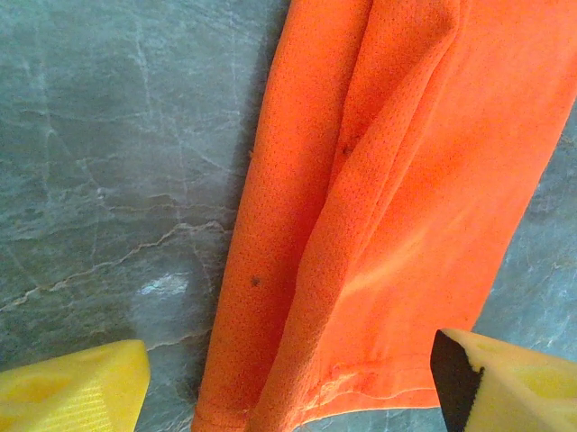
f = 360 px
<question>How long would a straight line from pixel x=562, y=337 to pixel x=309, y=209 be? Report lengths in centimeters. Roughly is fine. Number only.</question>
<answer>31</answer>
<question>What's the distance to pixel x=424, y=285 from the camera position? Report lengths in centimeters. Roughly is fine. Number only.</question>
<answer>15</answer>
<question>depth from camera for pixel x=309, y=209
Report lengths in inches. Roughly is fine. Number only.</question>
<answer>4</answer>
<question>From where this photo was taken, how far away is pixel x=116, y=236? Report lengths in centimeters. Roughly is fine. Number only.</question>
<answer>9</answer>
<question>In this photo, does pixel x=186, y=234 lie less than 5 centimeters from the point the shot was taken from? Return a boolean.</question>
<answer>False</answer>
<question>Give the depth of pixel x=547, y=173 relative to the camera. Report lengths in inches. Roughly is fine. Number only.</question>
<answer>8</answer>
